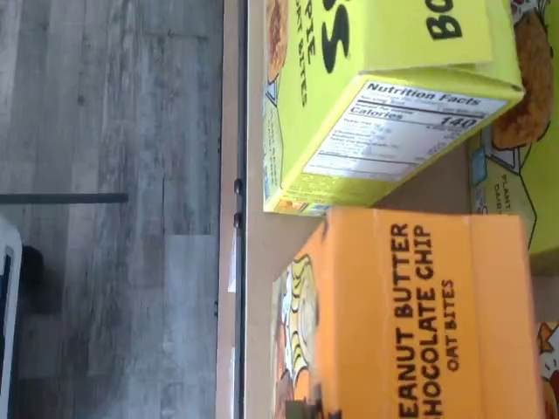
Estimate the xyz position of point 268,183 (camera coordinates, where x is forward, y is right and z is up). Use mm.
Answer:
(264, -9, 18)

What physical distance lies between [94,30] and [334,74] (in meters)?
1.068

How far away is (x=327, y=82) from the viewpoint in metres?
0.166

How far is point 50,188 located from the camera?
98.9 centimetres

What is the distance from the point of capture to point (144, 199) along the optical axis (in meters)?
1.009

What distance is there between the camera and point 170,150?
1.041 m

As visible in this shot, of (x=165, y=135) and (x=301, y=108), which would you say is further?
(x=165, y=135)

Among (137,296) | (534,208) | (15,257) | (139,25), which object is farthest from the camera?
(139,25)

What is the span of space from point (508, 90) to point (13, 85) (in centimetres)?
109.3

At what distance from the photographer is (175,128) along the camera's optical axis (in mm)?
1054

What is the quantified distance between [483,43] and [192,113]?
0.976 metres

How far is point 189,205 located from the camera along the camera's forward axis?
101.9 cm

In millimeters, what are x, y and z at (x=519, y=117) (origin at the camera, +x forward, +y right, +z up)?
(253, 111, 48)

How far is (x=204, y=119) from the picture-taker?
42.12 inches

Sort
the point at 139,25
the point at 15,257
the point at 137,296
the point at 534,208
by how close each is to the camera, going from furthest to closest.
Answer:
the point at 139,25 > the point at 137,296 > the point at 15,257 > the point at 534,208

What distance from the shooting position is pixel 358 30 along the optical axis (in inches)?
5.50

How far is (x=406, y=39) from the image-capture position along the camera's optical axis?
137 millimetres

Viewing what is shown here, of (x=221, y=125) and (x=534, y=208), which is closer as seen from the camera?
(x=534, y=208)

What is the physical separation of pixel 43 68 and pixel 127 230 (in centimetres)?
37.5

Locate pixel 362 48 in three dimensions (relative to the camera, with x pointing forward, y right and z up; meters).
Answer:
(0.137, 0.020, 0.044)

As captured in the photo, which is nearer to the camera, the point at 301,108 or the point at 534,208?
the point at 301,108

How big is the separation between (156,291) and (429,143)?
0.855 meters

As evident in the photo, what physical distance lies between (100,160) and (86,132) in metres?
0.063
